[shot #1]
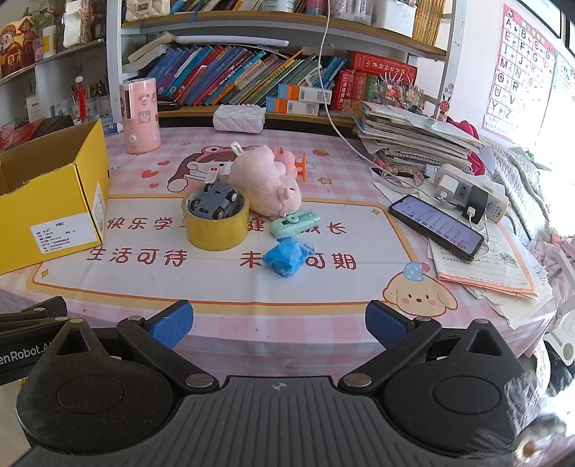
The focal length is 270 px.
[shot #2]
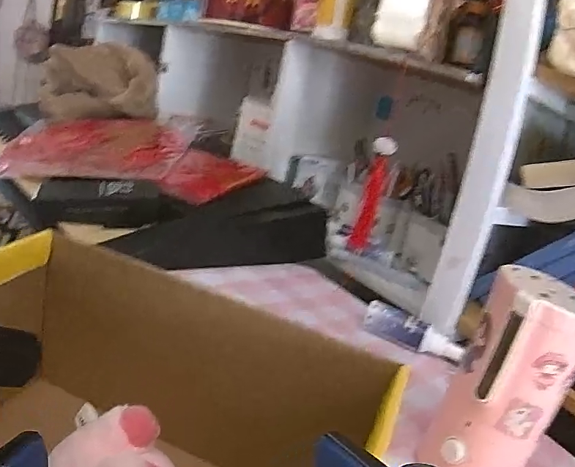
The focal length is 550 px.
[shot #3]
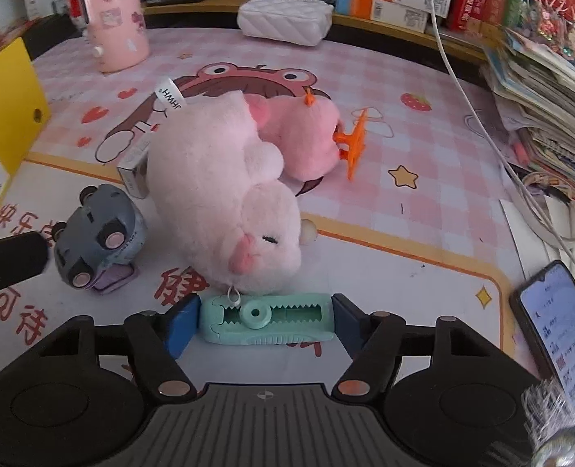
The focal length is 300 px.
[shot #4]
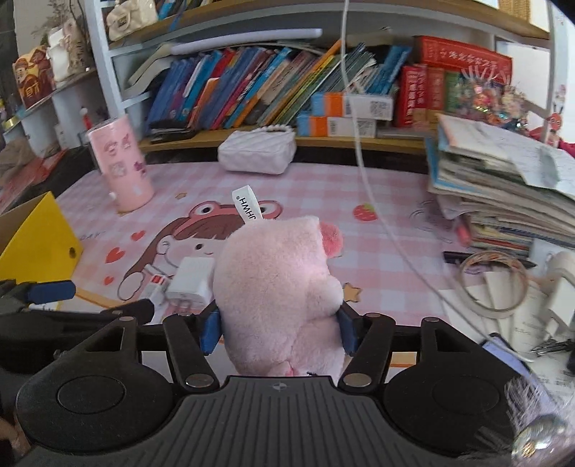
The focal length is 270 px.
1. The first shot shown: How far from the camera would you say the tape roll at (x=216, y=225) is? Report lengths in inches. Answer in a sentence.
Seen from the camera, the tape roll at (x=216, y=225) lies at a depth of 11.2 in.
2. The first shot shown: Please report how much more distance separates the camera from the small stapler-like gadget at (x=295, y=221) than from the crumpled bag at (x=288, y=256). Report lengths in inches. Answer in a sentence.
The small stapler-like gadget at (x=295, y=221) is more remote from the camera than the crumpled bag at (x=288, y=256) by 2.3 in.
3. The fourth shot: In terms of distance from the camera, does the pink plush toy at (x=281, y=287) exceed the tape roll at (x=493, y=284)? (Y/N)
N.
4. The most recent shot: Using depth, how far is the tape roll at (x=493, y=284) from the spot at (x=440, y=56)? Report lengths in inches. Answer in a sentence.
The segment joining the tape roll at (x=493, y=284) and the spot at (x=440, y=56) has a length of 16.7 in.
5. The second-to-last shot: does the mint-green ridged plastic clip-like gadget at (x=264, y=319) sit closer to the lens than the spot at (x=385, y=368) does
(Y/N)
N.
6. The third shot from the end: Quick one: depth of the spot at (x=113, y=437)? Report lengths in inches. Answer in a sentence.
The estimated depth of the spot at (x=113, y=437) from the camera is 8.6 in.
